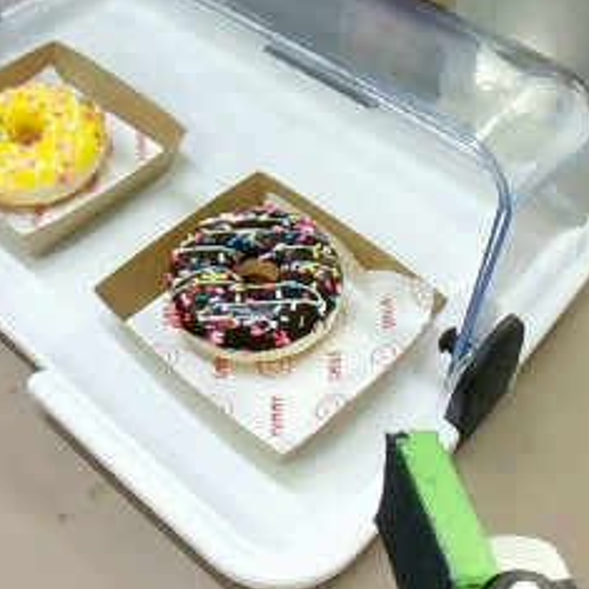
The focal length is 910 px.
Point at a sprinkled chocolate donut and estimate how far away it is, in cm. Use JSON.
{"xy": [254, 279], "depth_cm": 46.9}
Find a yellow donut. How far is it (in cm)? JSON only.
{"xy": [31, 146], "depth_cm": 56.0}
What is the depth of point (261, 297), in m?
0.463
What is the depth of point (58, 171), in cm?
54.2
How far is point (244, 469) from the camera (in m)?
0.431
